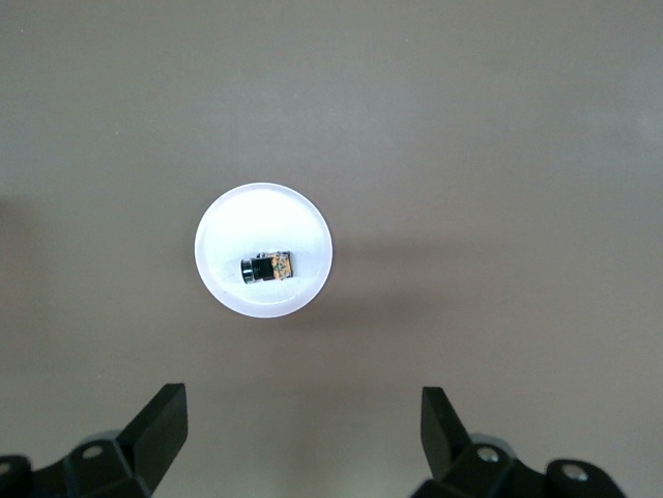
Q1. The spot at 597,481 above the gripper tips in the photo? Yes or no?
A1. No.

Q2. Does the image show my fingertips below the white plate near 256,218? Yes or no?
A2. Yes.

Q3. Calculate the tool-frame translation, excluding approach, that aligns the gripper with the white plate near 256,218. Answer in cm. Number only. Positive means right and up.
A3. (-9.1, 5.9)

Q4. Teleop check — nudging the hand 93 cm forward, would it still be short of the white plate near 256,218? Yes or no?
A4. No.

